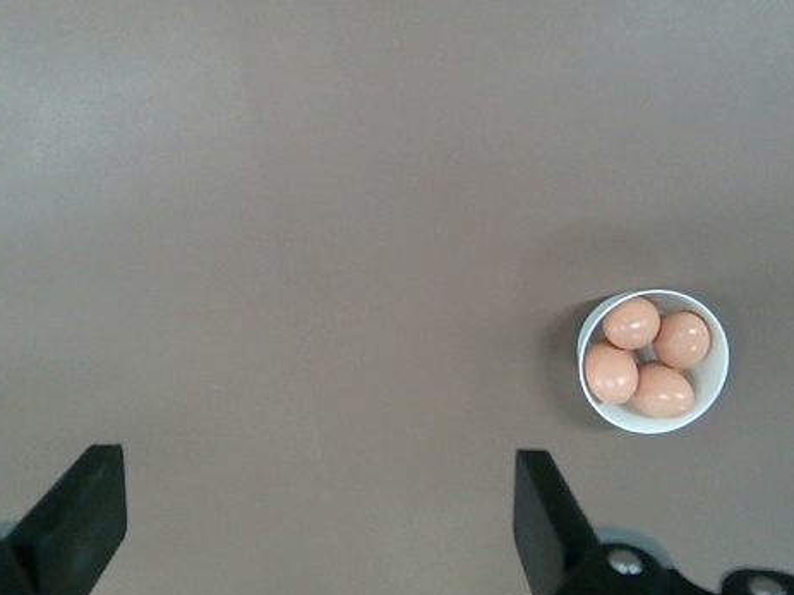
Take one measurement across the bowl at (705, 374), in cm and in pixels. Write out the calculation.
Physical size ≈ 11.3 cm
Edge pixels: (653, 290), (653, 432)
Size in the image = 432 - 290 = 142 px
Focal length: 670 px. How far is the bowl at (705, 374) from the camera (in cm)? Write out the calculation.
Distance = focal length · physical size / size in the image = 670 · 11.3 / 142 = 53.3 cm
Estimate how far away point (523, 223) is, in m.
0.555
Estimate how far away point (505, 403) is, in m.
0.575
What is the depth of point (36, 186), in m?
0.559
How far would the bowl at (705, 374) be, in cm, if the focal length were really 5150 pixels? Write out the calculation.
Distance = focal length · physical size / size in the image = 5150 · 11.3 / 142 = 409.8 cm
